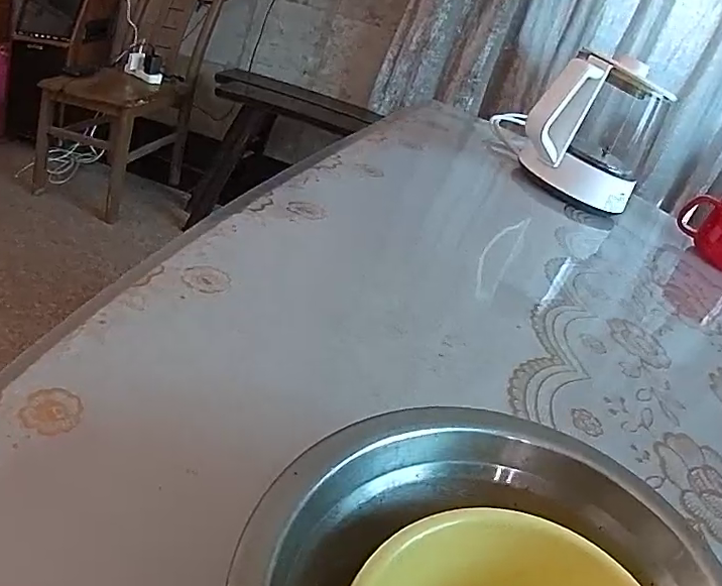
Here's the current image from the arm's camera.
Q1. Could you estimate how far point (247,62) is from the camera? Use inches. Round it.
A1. Somewhere near 84in.

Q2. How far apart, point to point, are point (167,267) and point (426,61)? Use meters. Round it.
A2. 1.72m or so.

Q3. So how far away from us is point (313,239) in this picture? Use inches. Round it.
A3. I'd say 16in.

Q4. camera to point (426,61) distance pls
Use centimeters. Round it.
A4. The depth is 186cm.

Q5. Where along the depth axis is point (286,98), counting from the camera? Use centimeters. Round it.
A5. Its depth is about 192cm.

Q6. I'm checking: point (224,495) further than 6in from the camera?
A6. Yes.

